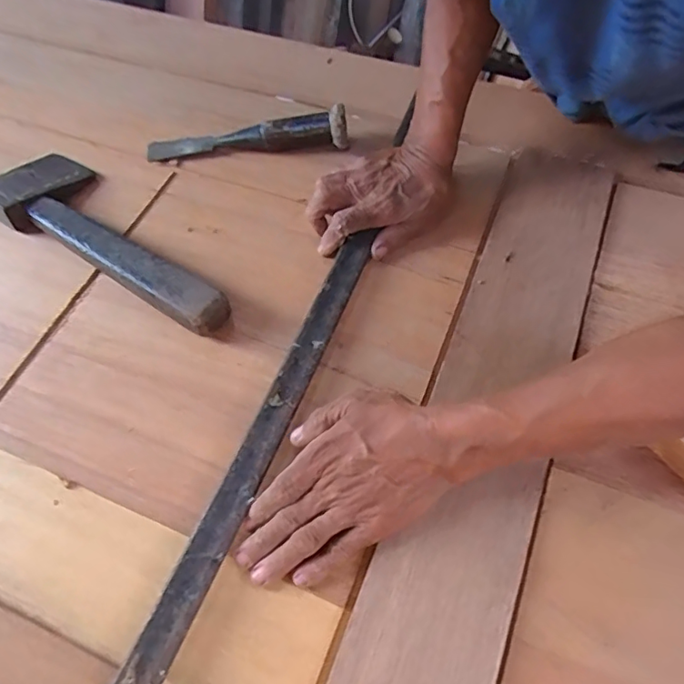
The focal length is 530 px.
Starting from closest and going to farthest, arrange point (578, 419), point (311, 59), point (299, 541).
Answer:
point (578, 419) < point (299, 541) < point (311, 59)

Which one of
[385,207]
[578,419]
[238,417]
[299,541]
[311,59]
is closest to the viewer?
[578,419]

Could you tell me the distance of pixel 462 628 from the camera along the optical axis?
1.209 feet

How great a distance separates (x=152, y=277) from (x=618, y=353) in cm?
39.3

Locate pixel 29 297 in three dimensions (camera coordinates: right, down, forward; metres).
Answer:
(-0.315, -0.044, 0.535)

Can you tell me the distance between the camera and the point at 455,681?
13.91 inches

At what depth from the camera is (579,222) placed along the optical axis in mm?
546

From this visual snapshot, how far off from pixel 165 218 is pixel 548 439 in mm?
446

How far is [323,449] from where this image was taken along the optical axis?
0.398m

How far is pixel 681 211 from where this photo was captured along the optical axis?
1.832ft

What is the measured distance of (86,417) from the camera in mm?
462

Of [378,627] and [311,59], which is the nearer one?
[378,627]

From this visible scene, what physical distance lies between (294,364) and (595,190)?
37.2 centimetres

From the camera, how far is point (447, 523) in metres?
0.403

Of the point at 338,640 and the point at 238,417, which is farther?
the point at 238,417

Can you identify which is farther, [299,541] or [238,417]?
[238,417]

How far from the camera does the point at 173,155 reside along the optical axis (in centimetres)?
62.0

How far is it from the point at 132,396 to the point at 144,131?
13.45 inches

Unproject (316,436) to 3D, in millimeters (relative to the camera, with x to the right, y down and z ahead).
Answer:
(-20, 74, 417)

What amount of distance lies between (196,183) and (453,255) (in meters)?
0.301

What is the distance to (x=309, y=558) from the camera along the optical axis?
0.390 m

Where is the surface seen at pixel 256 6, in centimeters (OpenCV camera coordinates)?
(-21.1, -82.3, 130.5)

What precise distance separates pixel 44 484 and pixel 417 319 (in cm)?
35.1
